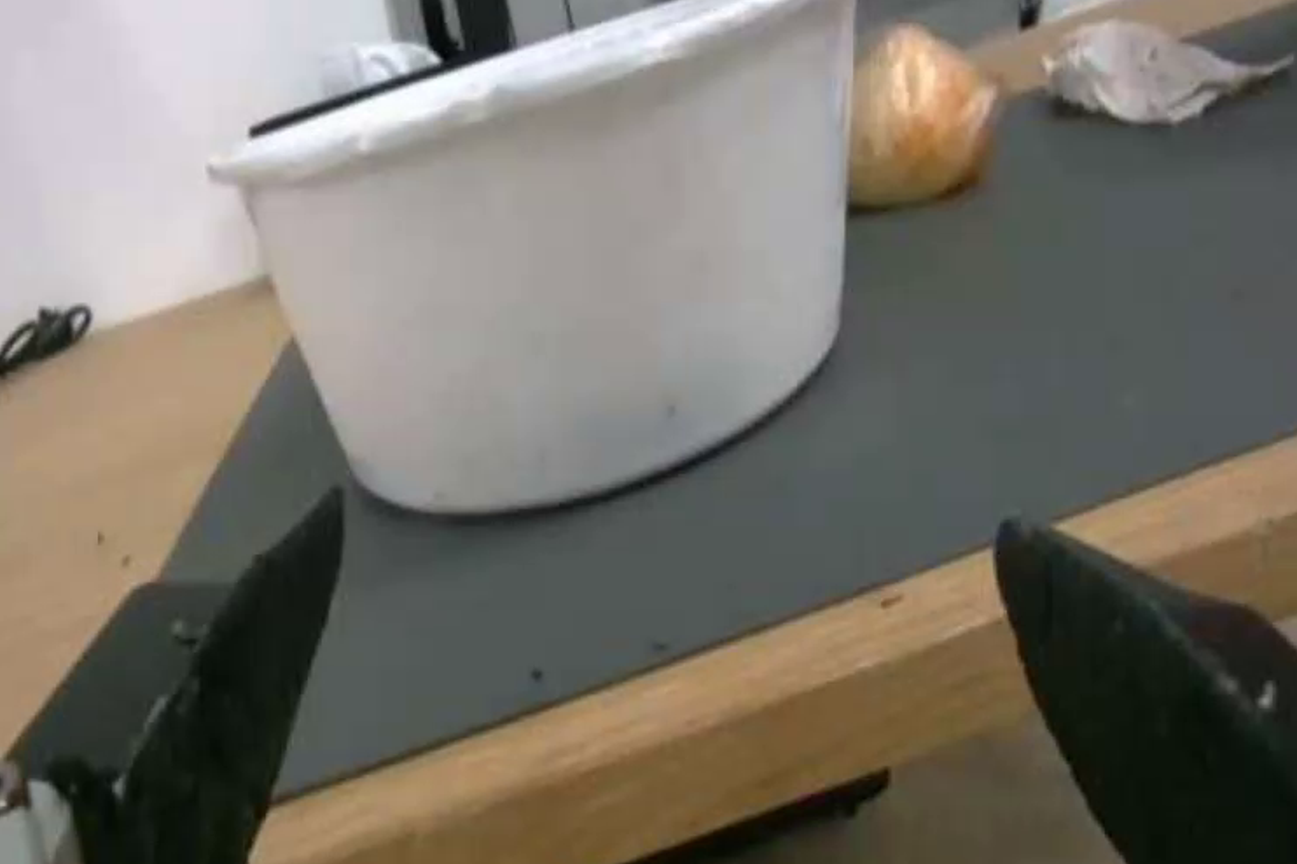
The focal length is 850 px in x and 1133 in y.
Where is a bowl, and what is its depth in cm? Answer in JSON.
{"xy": [567, 242], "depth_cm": 21.1}
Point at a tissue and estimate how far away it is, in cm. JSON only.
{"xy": [1152, 70], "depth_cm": 44.4}
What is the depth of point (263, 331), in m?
0.58
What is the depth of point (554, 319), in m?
0.22
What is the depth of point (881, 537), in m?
0.20
